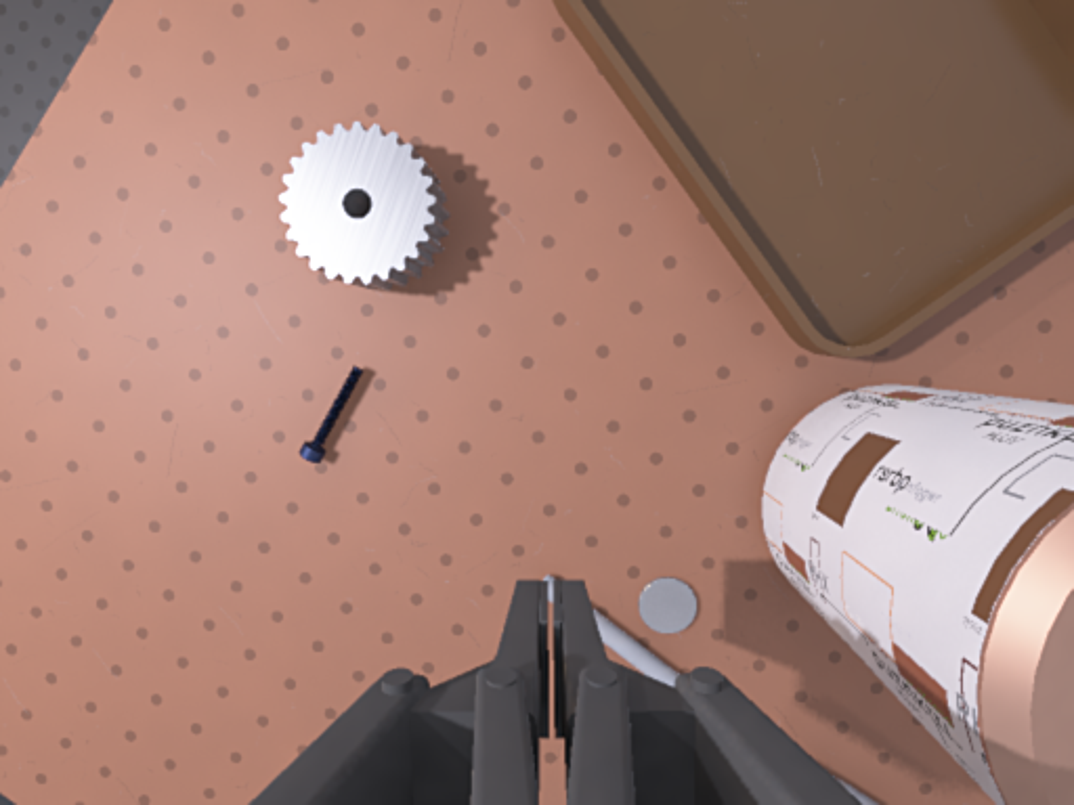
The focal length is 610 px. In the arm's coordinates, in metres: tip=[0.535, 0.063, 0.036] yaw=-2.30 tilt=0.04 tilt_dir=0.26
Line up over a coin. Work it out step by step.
Coin: pixel (668, 604)
Going straight down, the gripper lands at: (557, 535)
Error right in the image: about 0.036 m
Error up in the image: about -0.022 m
Image right, in the arm's axes = (cos(yaw), sin(yaw)) = (cos(-2.30), sin(-2.30)) = (-0.666, -0.746)
Image up, in the arm's axes = (-sin(yaw), cos(yaw)) = (0.746, -0.666)
Move = error right * image right + error up * image up = 0.036 * (-0.666, -0.746) + (-0.022) * (0.746, -0.666) = (-0.040, -0.012) m
Goal = tip + move = (0.535, 0.063) + (-0.040, -0.012) = (0.495, 0.051) m
Length of the move = sqrt((-0.040)^2 + (-0.012)^2) = 0.042 m
Lined up already (within 0.02 m)? 0.042 >= 0.02, so no
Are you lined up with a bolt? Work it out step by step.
Bolt: pixel (328, 424)
Going straight down, the gripper lands at: (557, 535)
Error right in the image: about -0.072 m
Error up in the image: about 0.038 m
Image right, in the arm's axes = (cos(yaw), sin(yaw)) = (cos(-2.30), sin(-2.30)) = (-0.666, -0.746)
Image up, in the arm's axes = (-sin(yaw), cos(yaw)) = (0.746, -0.666)
Move = error right * image right + error up * image up = -0.072 * (-0.666, -0.746) + 0.038 * (0.746, -0.666) = (0.076, 0.028) m
Goal = tip + move = (0.535, 0.063) + (0.076, 0.028) = (0.611, 0.091) m
Length of the move = sqrt(0.076^2 + 0.028^2) = 0.081 m
Lined up (within 0.02 m)? 0.081 >= 0.02, so no
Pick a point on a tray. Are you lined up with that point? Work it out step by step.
Tray: pixel (852, 143)
Going straight down, the gripper lands at: (557, 535)
Error right in the image: about 0.088 m
Error up in the image: about 0.119 m
Image right, in the arm's axes = (cos(yaw), sin(yaw)) = (cos(-2.30), sin(-2.30)) = (-0.666, -0.746)
Image up, in the arm's axes = (-sin(yaw), cos(yaw)) = (0.746, -0.666)
Move = error right * image right + error up * image up = 0.088 * (-0.666, -0.746) + 0.119 * (0.746, -0.666) = (0.030, -0.145) m
Goal = tip + move = (0.535, 0.063) + (0.030, -0.145) = (0.565, -0.082) m
Length of the move = sqrt(0.030^2 + (-0.145)^2) = 0.148 m
Lined up (within 0.02 m)? 0.148 >= 0.02, so no
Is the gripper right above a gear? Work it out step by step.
Gear: pixel (342, 196)
Going straight down, the gripper lands at: (557, 535)
Error right in the image: about -0.058 m
Error up in the image: about 0.104 m
Image right, in the arm's axes = (cos(yaw), sin(yaw)) = (cos(-2.30), sin(-2.30)) = (-0.666, -0.746)
Image up, in the arm's axes = (-sin(yaw), cos(yaw)) = (0.746, -0.666)
Move = error right * image right + error up * image up = -0.058 * (-0.666, -0.746) + 0.104 * (0.746, -0.666) = (0.116, -0.026) m
Goal = tip + move = (0.535, 0.063) + (0.116, -0.026) = (0.651, 0.037) m
Length of the move = sqrt(0.116^2 + (-0.026)^2) = 0.119 m
Lined up (within 0.02 m)? 0.119 >= 0.02, so no
